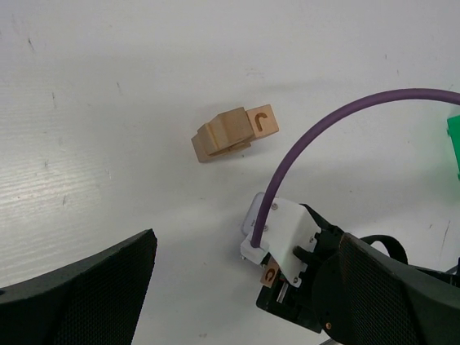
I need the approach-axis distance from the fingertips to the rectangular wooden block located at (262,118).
The rectangular wooden block located at (262,118) is 18.8 centimeters ahead.
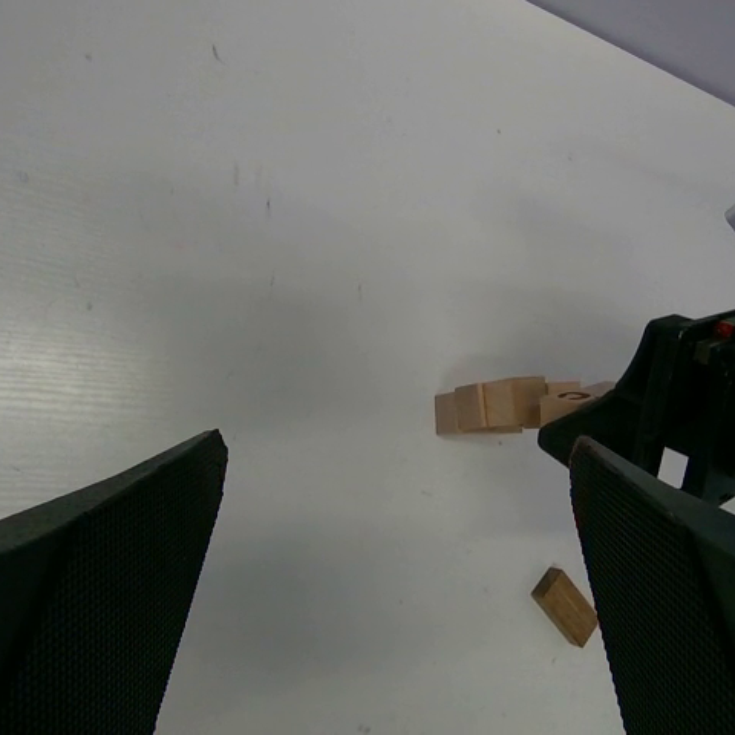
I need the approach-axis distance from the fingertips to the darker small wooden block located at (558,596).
The darker small wooden block located at (558,596) is 8.2 centimeters ahead.
